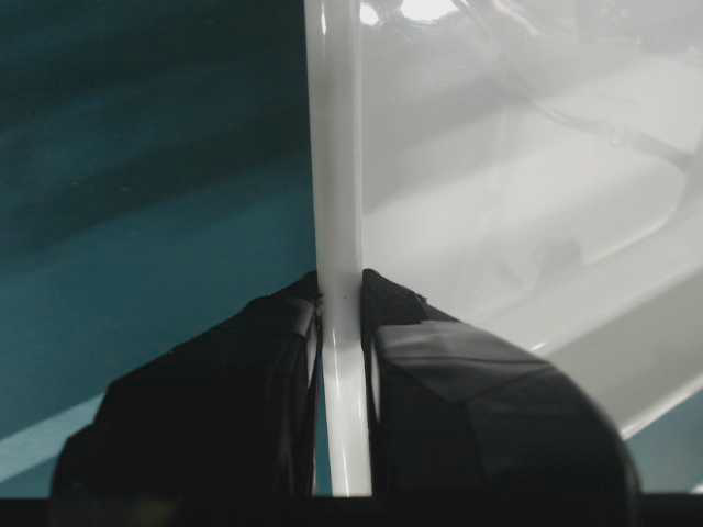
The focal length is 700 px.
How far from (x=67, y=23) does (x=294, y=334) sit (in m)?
0.083

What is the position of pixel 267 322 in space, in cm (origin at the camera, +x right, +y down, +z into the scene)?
(-1.2, 1.1, 12.3)

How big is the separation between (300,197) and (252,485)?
0.116 meters

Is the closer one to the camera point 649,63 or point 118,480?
point 118,480

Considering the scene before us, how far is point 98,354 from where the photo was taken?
180 mm

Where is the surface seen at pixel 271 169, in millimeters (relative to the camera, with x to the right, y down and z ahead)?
(-17, -23, 182)

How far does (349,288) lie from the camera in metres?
0.150

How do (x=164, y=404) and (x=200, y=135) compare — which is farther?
(x=200, y=135)

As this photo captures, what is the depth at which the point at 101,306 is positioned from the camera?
6.89 inches

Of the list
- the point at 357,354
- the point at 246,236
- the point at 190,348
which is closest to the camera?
the point at 190,348

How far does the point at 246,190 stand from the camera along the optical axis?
181mm

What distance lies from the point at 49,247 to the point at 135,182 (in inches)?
0.98

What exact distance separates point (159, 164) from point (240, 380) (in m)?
0.087

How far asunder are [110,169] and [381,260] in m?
0.088

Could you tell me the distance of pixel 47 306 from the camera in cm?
16.9

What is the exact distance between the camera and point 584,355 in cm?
28.3

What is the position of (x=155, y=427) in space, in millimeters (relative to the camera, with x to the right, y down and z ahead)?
(-23, 21, 87)

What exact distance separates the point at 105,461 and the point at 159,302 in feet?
0.332

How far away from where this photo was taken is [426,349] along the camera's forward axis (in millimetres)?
109

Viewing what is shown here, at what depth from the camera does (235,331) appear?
117 millimetres

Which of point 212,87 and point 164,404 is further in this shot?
point 212,87

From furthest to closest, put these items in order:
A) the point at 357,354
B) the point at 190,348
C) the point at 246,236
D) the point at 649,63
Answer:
the point at 649,63 > the point at 246,236 > the point at 357,354 > the point at 190,348

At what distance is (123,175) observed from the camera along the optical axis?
164 millimetres
